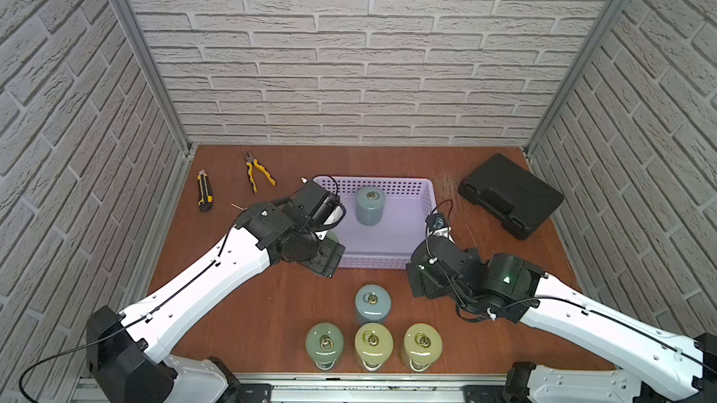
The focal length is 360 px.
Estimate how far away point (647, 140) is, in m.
0.799
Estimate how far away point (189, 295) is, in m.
0.442
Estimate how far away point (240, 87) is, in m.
1.091
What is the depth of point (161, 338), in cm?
40.9
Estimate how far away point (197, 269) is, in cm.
46.4
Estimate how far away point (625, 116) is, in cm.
85.9
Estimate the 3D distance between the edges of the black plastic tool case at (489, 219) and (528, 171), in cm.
20.7
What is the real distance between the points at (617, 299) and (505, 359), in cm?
33.0
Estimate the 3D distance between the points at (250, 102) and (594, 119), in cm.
97.5
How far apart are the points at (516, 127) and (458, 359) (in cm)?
77.3
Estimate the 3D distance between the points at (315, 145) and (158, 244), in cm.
57.3
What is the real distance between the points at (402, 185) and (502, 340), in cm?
45.8
